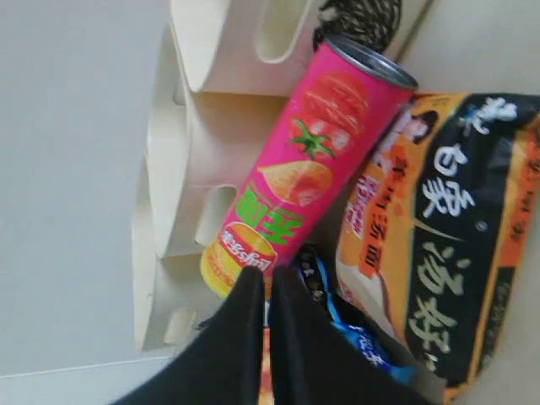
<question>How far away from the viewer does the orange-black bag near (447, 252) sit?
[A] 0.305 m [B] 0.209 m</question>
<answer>[B] 0.209 m</answer>
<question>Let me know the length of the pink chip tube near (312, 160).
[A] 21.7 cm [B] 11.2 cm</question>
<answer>[A] 21.7 cm</answer>
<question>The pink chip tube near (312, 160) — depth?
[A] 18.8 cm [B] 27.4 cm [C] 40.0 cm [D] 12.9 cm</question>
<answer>[B] 27.4 cm</answer>
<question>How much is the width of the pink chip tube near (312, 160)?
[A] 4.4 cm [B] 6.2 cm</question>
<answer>[B] 6.2 cm</answer>
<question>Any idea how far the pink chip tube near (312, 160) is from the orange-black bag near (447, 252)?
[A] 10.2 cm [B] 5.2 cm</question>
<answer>[A] 10.2 cm</answer>
